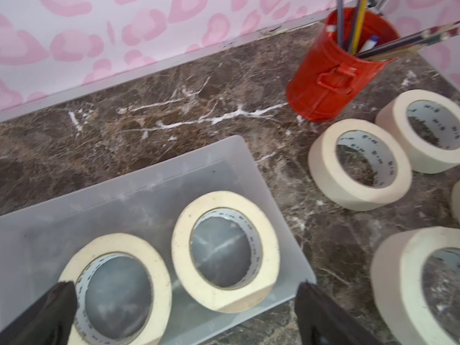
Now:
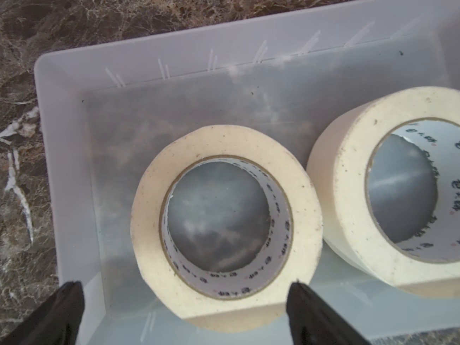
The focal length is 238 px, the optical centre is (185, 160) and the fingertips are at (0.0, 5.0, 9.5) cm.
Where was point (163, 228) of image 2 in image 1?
[78, 312]
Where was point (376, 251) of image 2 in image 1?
[202, 291]
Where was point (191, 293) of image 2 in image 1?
out of view
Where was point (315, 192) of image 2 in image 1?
[163, 262]
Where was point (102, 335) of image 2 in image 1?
out of view
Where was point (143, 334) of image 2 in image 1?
out of view
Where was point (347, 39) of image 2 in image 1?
[181, 170]
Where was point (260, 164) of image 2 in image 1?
[130, 253]
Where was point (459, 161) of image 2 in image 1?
[246, 226]
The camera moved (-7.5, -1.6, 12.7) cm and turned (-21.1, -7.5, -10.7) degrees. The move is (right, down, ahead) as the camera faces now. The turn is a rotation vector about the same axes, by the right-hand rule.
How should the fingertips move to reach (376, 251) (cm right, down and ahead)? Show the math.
Same point in image 1: (202, 291)
Lens distortion: small
Corrected for the turn = (202, 291) rotated by (21.1, 7.5, 10.7) degrees = (216, 197)
Parallax in x = 216 - 376 = -160 px
Pixels from centre = 216 - 185 = 31 px
Depth = (focal length * move right - pixels from centre * move ahead) / parallax = (238 * (-7.5) - 31 * 12.7) / (-160) = (-1785 - 393.7) / (-160) = -2178.7 / (-160) = 13.6 cm
Right of the camera ~ 10.9 cm
Down from the camera ~ 4.9 cm
From the fingertips = (right, down, depth) - fingertips = (10.9, 4.9, 13.6) - (0.0, 5.0, 9.5) = (10.9, -0.1, 4.1) cm
Between the fingers? no
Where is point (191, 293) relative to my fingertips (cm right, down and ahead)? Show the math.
Same point in image 1: out of view, so can't triangulate
Depth ~ 13.6 cm
Right of the camera ~ 0.3 cm
Down from the camera ~ 7.2 cm
From the fingertips = (right, down, depth) - fingertips = (0.3, 7.2, 13.6) - (0.0, 5.0, 9.5) = (0.3, 2.2, 4.1) cm
Between the fingers? no
